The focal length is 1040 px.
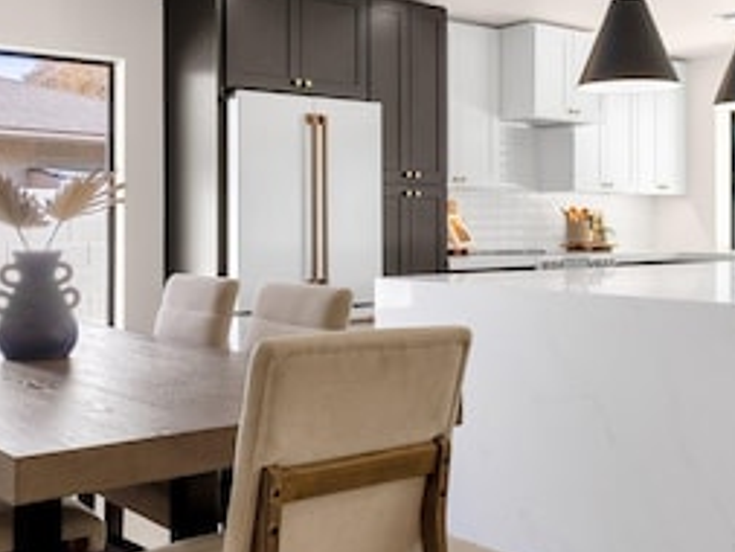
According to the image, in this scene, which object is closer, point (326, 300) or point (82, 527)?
point (82, 527)

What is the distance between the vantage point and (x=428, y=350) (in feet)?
5.90

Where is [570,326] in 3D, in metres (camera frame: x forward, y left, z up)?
(3.38, -0.66, -0.16)

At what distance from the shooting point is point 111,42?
5.21 meters

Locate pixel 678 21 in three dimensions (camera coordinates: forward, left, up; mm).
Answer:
(6425, -1942, 1594)

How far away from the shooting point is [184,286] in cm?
359

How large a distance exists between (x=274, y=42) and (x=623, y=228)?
382cm

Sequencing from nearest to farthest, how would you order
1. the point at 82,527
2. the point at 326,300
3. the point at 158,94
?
the point at 82,527
the point at 326,300
the point at 158,94

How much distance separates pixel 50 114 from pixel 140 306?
1.08 metres

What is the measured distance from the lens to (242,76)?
5060 millimetres

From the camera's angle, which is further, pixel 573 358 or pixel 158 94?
pixel 158 94

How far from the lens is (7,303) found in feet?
9.48

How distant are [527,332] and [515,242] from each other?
12.6ft

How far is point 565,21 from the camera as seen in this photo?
6.61 m

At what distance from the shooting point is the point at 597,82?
3.67 m

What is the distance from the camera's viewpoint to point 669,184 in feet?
25.6

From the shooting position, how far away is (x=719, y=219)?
310 inches

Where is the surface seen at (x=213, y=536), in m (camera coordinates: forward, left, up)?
(2.19, 0.32, -0.54)

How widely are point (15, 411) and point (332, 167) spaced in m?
3.40

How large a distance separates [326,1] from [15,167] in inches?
71.3

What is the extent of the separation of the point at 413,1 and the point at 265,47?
3.72 feet

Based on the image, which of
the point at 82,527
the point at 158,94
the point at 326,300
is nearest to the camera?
the point at 82,527
